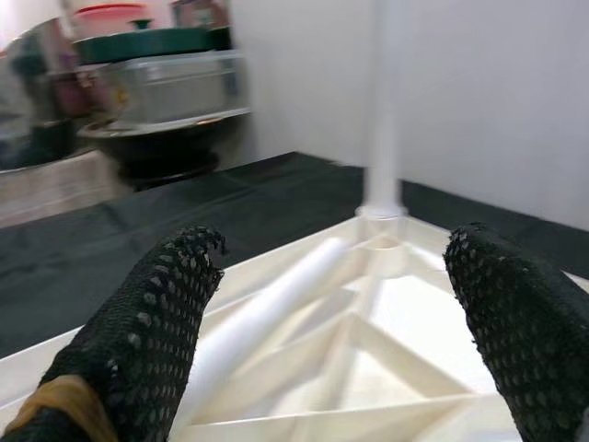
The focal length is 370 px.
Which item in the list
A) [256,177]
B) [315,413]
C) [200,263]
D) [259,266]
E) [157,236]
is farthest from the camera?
[256,177]

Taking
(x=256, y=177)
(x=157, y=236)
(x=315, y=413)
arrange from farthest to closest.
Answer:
(x=256, y=177), (x=157, y=236), (x=315, y=413)

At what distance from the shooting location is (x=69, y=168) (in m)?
1.045

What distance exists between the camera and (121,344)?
62mm

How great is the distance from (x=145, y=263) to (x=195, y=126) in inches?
33.70

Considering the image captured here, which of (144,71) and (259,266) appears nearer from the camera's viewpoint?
(259,266)

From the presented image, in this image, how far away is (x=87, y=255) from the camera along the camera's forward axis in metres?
0.481

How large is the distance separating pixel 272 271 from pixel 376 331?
0.391 feet

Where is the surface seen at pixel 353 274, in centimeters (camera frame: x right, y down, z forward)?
(5.4, 5.8, 37.0)

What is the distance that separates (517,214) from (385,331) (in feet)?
1.069

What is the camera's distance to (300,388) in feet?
0.814

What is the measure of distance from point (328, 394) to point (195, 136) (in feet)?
2.594

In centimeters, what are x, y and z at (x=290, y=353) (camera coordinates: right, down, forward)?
(-0.7, 10.1, 27.6)

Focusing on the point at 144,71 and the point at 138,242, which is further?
the point at 144,71

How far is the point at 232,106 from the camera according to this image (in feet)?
3.105

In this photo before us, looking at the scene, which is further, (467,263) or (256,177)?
(256,177)

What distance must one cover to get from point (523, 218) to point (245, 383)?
42.6 cm

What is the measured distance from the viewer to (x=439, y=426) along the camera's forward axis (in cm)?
21.3

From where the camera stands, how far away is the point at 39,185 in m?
1.006

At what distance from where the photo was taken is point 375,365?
0.266 metres

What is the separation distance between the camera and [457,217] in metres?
0.512

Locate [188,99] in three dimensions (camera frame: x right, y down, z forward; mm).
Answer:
(-259, -270, 878)

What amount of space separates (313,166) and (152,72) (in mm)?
412
